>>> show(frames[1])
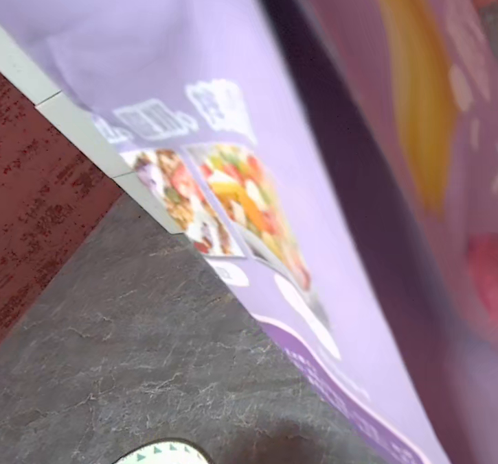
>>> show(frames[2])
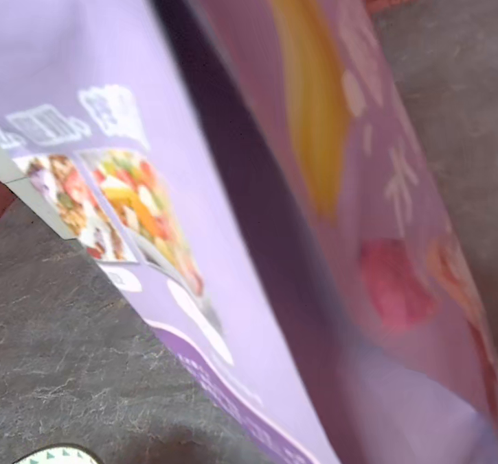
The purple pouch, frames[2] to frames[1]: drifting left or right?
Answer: right
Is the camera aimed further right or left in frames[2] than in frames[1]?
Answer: right
